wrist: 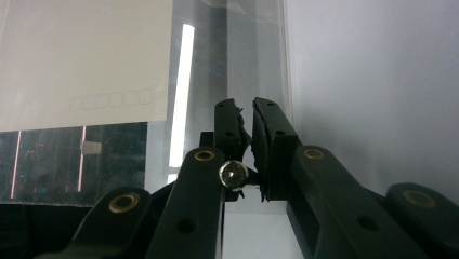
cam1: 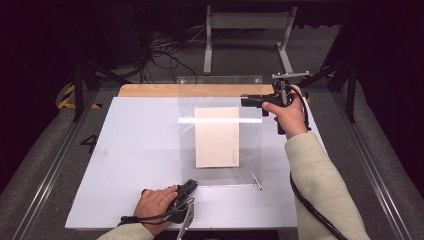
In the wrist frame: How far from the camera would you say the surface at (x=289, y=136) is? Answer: 8.0 centimetres from the camera.
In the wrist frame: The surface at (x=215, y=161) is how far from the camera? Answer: About 7.2 centimetres.
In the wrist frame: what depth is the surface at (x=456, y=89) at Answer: I'd estimate 9.5 centimetres.
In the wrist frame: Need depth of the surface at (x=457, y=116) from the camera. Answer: It's about 9.4 centimetres away.
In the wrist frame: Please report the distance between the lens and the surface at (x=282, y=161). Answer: Depth: 8.2 centimetres.
